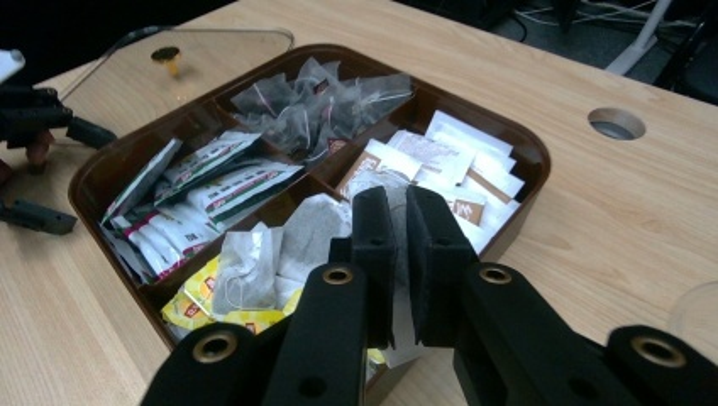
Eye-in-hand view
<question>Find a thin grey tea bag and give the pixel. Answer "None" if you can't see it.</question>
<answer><309, 232></answer>
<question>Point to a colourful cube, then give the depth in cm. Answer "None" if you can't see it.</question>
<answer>None</answer>
